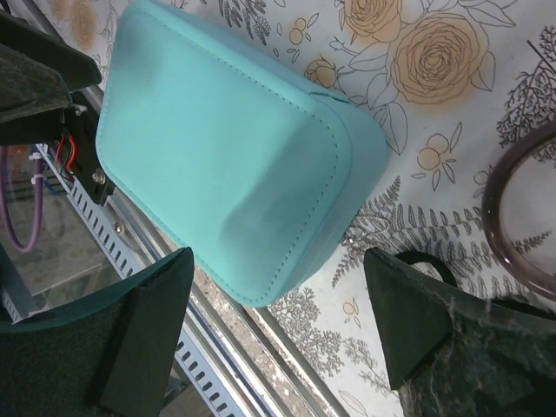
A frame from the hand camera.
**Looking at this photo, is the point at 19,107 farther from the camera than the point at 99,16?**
Nope

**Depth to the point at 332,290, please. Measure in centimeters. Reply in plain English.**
The point at 332,290 sits 21.1 cm from the camera.

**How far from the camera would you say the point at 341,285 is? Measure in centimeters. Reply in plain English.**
The distance between the lens and the point at 341,285 is 20.6 cm.

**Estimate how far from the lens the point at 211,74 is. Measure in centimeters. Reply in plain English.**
In this image, the depth of the point at 211,74 is roughly 15.3 cm.

